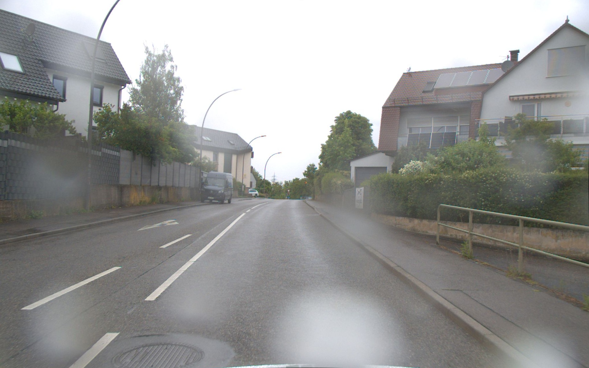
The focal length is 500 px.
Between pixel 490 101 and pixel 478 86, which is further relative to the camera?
pixel 478 86

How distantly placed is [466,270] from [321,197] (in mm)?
46235

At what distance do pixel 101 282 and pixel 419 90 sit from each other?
33.4 metres

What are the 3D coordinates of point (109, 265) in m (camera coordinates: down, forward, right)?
(1.51, 9.31, -3.57)

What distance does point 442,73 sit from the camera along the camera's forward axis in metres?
38.8

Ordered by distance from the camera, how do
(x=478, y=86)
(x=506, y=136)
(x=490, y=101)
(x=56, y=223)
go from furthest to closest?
1. (x=478, y=86)
2. (x=490, y=101)
3. (x=506, y=136)
4. (x=56, y=223)

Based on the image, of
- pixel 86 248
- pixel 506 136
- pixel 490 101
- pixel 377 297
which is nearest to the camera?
pixel 377 297

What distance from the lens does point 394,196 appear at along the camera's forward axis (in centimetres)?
1736

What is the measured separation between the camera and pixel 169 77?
171 ft

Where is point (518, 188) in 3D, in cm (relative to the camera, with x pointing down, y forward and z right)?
(19, 1270, 563)

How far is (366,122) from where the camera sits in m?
67.8

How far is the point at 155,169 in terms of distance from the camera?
32.1m

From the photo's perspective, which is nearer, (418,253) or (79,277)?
(79,277)

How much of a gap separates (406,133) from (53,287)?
107 feet

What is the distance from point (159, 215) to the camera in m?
24.3

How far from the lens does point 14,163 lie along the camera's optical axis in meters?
15.7

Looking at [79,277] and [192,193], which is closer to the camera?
[79,277]

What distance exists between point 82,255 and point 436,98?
30.1 m

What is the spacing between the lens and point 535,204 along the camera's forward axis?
12.5 meters

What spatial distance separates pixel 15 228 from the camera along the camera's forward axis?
14653 mm

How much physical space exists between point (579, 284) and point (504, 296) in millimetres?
2238

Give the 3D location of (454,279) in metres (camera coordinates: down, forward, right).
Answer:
(1.49, 7.84, 2.45)

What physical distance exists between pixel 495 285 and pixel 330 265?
3.18m
